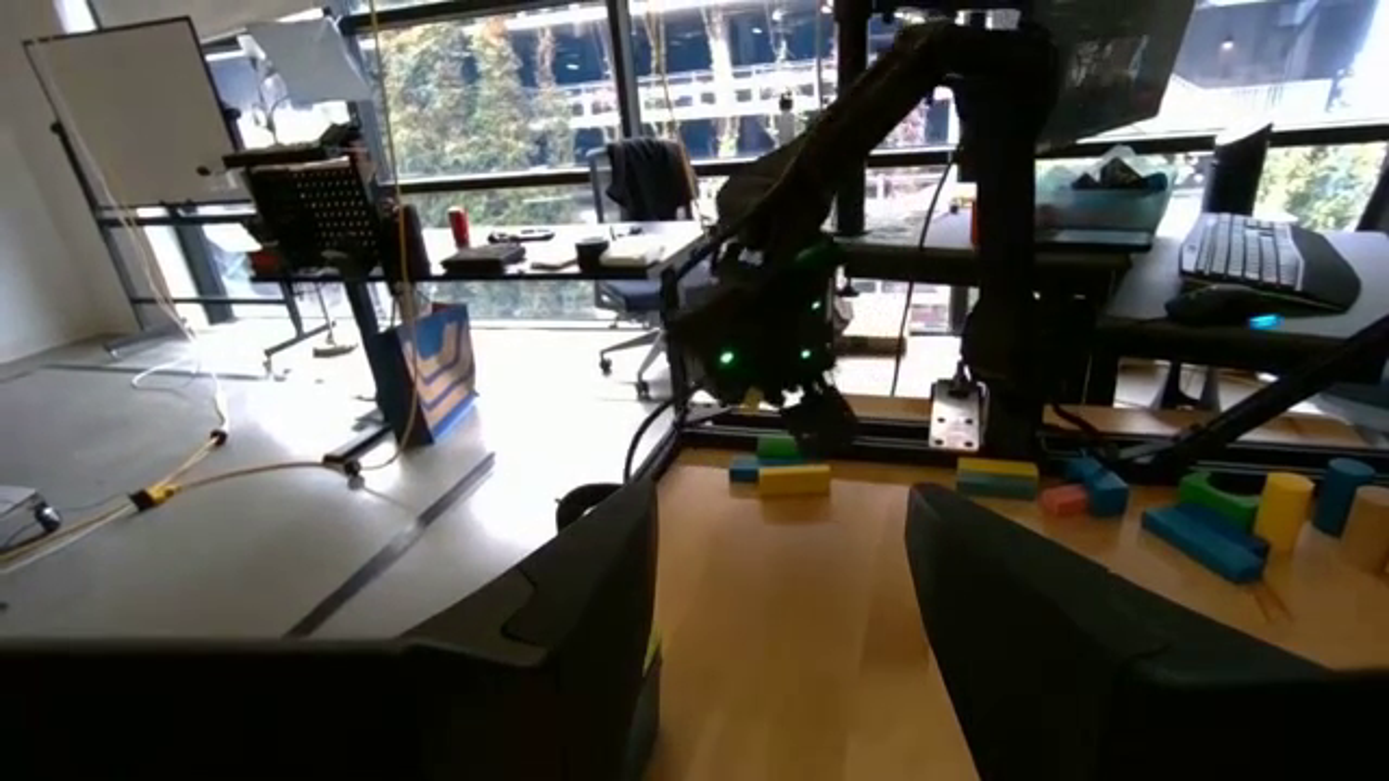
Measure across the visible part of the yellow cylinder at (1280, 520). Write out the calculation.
True span: about 6.7 cm
Endpoints: (1273, 552), (1292, 474)
Apparent span = sqrt((1292 - 1273)^2 + (552 - 474)^2) = 80 px
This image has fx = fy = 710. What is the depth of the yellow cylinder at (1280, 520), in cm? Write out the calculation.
Distance = focal length * true span / apparent span = 710 * 6.7 / 80 = 59.5 cm
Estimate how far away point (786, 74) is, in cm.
324.6
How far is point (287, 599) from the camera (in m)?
2.035
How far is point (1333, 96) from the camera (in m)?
2.704
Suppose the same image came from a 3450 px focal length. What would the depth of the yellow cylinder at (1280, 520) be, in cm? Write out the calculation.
Distance = focal length * true span / apparent span = 3450 * 6.7 / 80 = 288.9 cm
